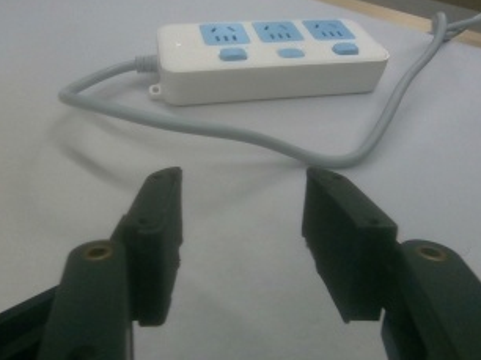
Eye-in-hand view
In the real world, how long is the power strip located at [231, 62]?
1) 300 mm 2) 163 mm 3) 552 mm
2)
How far away from the viewer does the power strip located at [231, 62] sit?
1) 146 mm 2) 93 mm 3) 232 mm
3)
